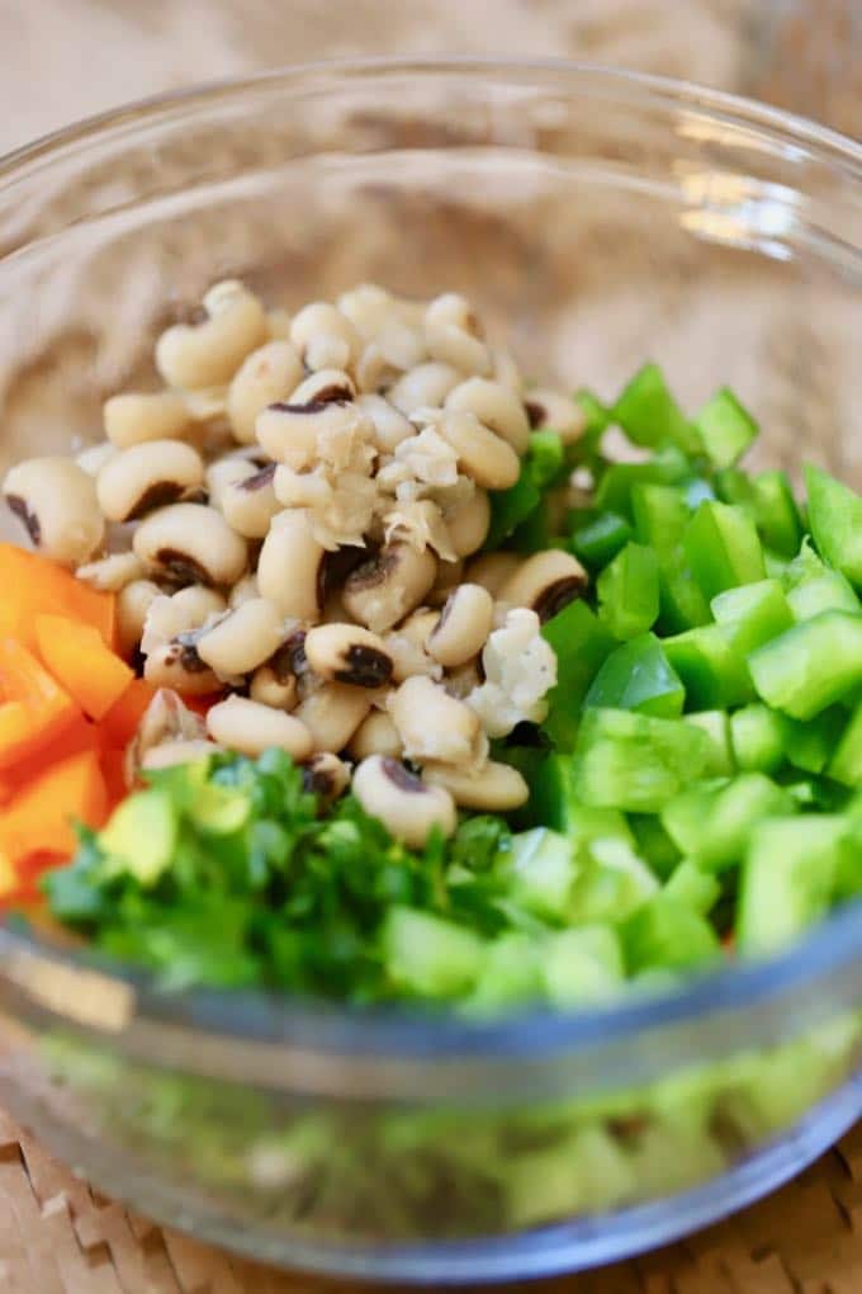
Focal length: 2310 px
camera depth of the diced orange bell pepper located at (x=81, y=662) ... 21.6 cm
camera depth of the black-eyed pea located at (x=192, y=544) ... 22.7 cm
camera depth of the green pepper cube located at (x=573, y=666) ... 22.2 cm
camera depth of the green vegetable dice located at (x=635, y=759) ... 20.8 cm
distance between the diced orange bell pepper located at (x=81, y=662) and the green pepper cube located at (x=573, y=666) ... 4.7 cm
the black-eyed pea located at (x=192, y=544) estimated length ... 1.1 cm
